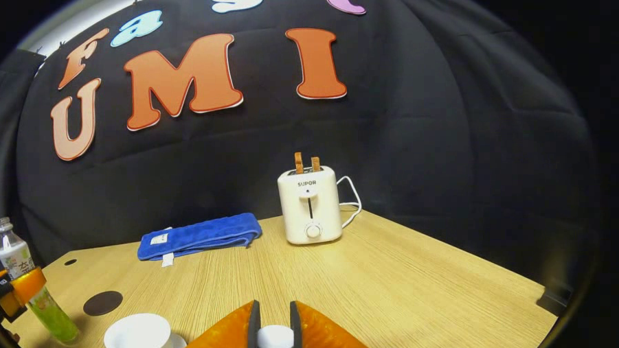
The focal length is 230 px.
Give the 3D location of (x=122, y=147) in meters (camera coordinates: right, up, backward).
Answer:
(-0.565, 0.125, -0.497)

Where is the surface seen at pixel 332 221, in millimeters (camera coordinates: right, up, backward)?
(48, -107, -434)

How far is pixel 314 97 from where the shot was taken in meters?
0.648

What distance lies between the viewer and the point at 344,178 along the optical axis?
2.383 feet

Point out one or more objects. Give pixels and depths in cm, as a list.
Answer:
- white teacup lid (275, 339): 7.9 cm
- dark round coaster (102, 303): 17.9 cm
- open white teacup (137, 336): 9.3 cm

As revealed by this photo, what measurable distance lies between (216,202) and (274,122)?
32.8 cm

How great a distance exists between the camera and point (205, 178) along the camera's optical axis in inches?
23.71

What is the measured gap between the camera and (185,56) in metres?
0.512

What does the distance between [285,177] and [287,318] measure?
1.003ft

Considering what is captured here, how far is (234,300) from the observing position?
0.796 feet

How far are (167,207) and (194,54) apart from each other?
22.43 inches

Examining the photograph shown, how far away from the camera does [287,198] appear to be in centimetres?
44.0

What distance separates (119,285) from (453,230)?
0.958m

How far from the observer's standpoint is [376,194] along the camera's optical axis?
74.8cm

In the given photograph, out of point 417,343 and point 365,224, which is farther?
point 365,224

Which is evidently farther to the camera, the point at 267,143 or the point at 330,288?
the point at 267,143

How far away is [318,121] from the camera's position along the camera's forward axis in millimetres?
669

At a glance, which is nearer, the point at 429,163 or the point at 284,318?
the point at 284,318
